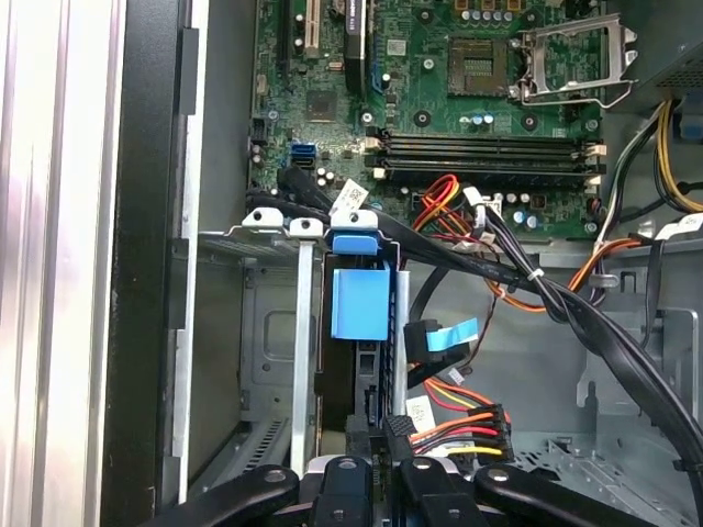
Operator: How far does the point at pixel (x=358, y=302) lie from the point of view of this shot?
Robot: Along the camera's viewing axis, the point at pixel (x=358, y=302) is 161 millimeters out.
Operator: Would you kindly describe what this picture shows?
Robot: It shows the inside of an open computer case, with a circuit board at the top, bundles of cables, a metal bay with a blue plastic part, and black gripper parts at the bottom edge.
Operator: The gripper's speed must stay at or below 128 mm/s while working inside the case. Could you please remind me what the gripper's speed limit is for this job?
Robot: The gripper's speed limit is 128 mm/s.
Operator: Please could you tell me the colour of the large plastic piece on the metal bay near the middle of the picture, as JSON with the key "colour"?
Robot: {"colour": "blue"}
Operator: Which is the more faraway one, the motherboard at pixel (x=439, y=99) or the surface at (x=126, y=166)?
Robot: Depth comparison of the motherboard at pixel (x=439, y=99) and the surface at (x=126, y=166): the farther is the motherboard at pixel (x=439, y=99).
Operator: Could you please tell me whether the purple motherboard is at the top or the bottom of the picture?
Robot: Top, but it's green, not purple.
